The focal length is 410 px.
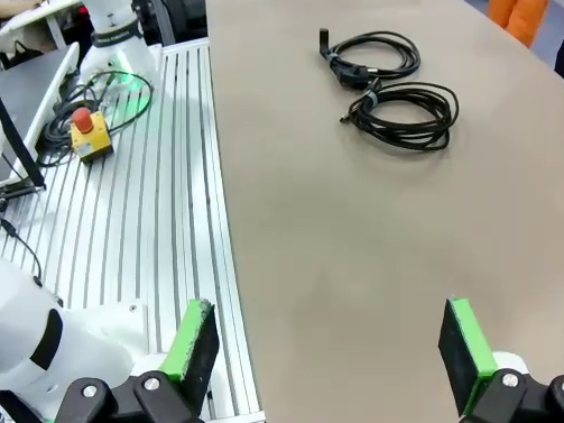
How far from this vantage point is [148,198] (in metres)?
0.683

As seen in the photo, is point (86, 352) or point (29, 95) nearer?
point (86, 352)

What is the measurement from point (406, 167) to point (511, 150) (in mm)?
152

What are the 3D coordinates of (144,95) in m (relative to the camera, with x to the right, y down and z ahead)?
(-0.334, -0.275, 0.912)

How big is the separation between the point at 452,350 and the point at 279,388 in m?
0.227

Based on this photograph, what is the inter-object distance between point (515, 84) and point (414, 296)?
0.434m

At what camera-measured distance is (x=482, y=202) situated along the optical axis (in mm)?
413

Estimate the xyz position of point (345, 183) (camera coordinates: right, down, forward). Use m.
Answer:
(0.072, -0.032, 0.453)

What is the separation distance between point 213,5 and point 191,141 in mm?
377

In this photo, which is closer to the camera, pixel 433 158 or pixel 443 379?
pixel 443 379

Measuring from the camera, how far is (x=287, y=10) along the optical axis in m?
0.809

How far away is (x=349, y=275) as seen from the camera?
37.6cm

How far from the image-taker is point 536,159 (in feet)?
1.464

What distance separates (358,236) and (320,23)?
1.743 feet

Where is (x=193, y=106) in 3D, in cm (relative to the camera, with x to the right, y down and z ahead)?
(-19.6, -22.9, 85.5)

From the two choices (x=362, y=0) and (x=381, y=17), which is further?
(x=362, y=0)

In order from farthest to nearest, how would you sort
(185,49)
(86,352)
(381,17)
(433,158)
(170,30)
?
1. (170,30)
2. (185,49)
3. (381,17)
4. (433,158)
5. (86,352)

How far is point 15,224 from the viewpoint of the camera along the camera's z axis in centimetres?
68.6

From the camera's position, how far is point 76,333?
0.380 metres

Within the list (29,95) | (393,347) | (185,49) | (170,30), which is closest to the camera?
(393,347)

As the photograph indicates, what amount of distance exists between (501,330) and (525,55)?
566 mm

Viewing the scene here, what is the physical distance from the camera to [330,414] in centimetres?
29.3

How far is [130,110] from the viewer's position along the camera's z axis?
2.890 feet
